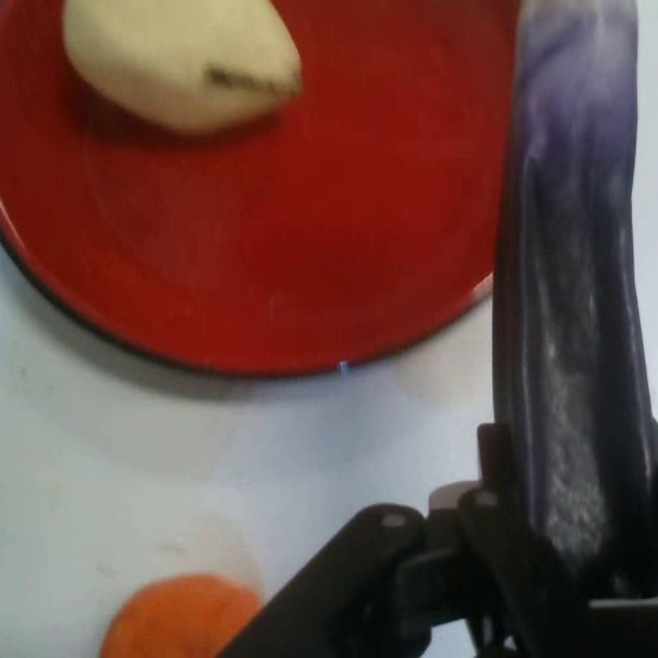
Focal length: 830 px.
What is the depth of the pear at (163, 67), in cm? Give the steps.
Real size ~ 8.8 cm
Opposite edges: (73, 67), (300, 67)
Apparent size = 300 - 73 = 227 px
Distance from the camera = focal length * real size / apparent size = 830 * 8.8 / 227 = 32.2 cm
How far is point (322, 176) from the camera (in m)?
0.370
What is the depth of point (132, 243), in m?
0.353
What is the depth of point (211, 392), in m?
0.345
